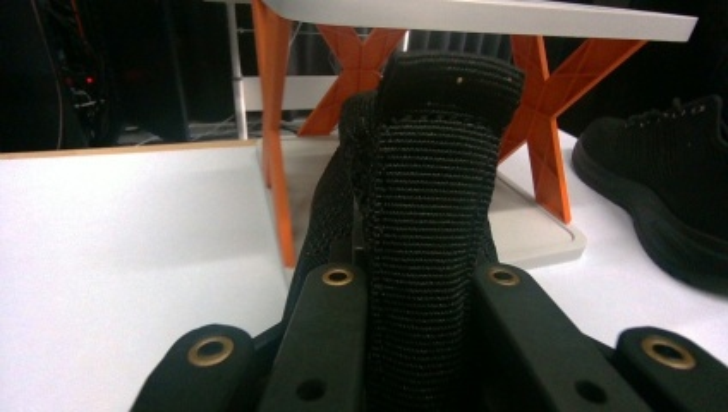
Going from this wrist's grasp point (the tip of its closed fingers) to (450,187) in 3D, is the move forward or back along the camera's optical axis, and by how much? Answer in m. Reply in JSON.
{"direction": "back", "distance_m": 0.041}

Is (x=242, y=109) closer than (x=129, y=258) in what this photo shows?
No

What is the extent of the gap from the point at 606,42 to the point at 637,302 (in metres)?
0.186

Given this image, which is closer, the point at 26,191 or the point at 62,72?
the point at 26,191

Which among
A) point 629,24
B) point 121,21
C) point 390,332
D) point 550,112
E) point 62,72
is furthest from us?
point 121,21

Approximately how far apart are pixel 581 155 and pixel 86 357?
0.479 meters

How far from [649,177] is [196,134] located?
2.012 meters

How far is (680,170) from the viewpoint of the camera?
303 mm

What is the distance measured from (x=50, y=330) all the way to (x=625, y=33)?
349mm

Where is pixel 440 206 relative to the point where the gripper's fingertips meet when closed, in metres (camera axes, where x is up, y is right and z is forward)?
(0.007, 0.005, -0.041)

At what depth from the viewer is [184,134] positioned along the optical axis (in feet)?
5.175

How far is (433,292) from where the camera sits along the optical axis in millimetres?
73

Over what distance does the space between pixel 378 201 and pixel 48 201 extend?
35.4cm

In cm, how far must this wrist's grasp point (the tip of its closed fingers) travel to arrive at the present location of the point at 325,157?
29.3

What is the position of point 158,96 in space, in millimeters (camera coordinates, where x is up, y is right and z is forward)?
(463, -868, 1565)

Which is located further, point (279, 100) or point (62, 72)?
point (62, 72)

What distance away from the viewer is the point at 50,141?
1.156 metres

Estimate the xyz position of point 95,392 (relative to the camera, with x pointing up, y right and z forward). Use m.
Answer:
(-0.089, -0.128, 0.176)

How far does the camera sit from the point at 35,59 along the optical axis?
106.0cm

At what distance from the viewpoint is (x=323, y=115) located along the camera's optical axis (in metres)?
0.425

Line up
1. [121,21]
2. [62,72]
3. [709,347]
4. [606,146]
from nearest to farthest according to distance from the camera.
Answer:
[709,347], [606,146], [62,72], [121,21]

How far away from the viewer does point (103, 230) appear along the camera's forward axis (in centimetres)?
28.1

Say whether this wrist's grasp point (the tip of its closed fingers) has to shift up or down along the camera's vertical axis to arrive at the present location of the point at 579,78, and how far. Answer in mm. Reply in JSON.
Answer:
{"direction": "up", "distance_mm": 107}

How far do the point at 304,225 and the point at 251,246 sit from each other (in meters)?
0.042

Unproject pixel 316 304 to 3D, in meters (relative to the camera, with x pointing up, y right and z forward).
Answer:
(-0.018, -0.009, 0.068)

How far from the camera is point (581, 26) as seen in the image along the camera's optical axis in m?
0.184

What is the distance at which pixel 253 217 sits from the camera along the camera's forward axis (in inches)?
12.22
